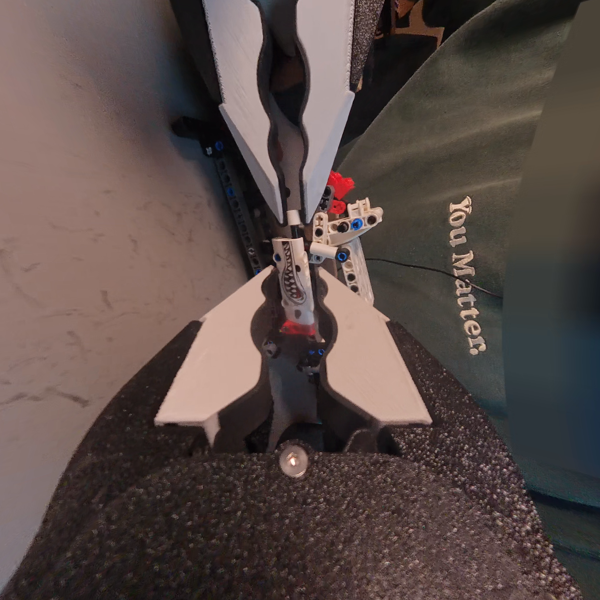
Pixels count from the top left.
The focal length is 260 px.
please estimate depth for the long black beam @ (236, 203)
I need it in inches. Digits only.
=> 6.8
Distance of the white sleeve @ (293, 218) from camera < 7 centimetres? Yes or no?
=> no
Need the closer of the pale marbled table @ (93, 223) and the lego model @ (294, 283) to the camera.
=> pale marbled table
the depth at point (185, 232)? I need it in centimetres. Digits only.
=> 14.4
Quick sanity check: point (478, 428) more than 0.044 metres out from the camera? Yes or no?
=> yes
